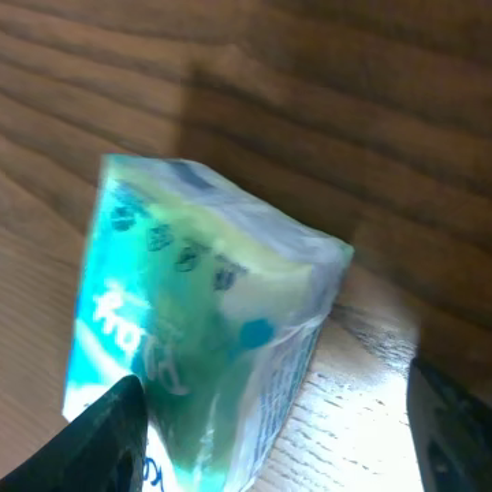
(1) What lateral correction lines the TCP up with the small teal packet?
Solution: 0.3 in left.
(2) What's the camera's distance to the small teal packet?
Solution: 3.0 in.
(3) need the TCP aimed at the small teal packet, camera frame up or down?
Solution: Up.
